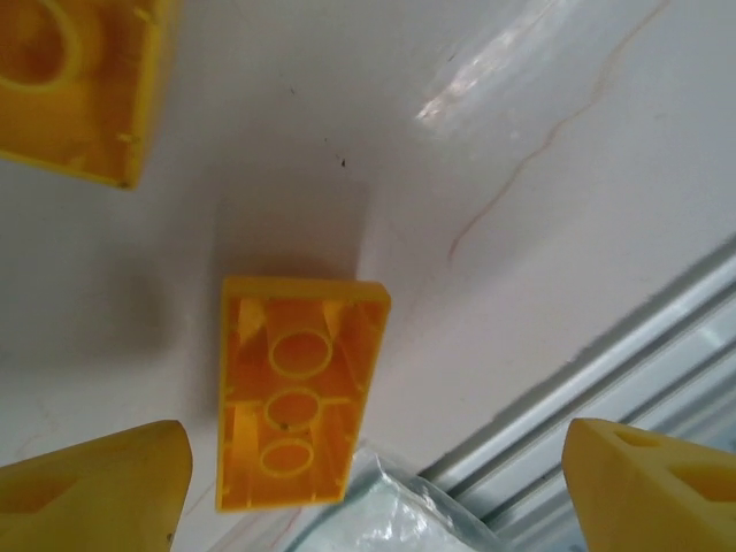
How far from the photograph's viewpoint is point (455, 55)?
0.090 metres

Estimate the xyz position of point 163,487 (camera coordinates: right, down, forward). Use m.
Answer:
(-0.038, 0.040, 0.084)

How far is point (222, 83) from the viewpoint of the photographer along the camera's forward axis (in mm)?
83

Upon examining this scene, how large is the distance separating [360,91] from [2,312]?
88mm

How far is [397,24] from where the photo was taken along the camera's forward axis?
0.084 metres

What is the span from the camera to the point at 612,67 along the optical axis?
9.8cm

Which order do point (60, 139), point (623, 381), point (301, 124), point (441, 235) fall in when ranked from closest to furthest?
point (60, 139), point (301, 124), point (441, 235), point (623, 381)

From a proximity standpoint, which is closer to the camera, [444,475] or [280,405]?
[280,405]

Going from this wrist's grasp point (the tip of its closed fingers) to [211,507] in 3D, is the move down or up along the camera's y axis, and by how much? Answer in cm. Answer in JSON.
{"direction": "down", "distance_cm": 3.9}

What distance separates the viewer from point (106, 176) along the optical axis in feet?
0.212

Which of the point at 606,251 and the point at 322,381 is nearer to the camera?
the point at 322,381

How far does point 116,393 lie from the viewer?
0.112 metres

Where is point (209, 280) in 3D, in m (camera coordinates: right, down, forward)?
(-0.036, 0.001, 0.102)

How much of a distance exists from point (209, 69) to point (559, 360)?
0.128 m

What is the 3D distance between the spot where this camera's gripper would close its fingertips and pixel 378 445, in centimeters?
5.5

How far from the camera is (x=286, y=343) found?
95 mm

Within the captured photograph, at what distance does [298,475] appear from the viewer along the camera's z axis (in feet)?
0.368

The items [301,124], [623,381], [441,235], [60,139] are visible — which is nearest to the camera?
[60,139]

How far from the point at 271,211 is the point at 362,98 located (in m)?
0.030

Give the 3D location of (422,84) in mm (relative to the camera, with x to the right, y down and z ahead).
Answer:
(11, -39, 91)

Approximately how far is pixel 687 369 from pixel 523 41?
0.466 feet

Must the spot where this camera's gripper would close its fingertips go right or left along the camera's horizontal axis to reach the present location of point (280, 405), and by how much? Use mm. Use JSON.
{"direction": "left", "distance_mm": 21}

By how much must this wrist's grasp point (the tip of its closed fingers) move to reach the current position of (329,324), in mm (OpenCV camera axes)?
(-11, -23, 12)

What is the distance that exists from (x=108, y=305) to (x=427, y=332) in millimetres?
79

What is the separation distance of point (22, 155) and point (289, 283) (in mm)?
46

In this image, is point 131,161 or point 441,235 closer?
point 131,161

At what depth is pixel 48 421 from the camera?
0.111 m
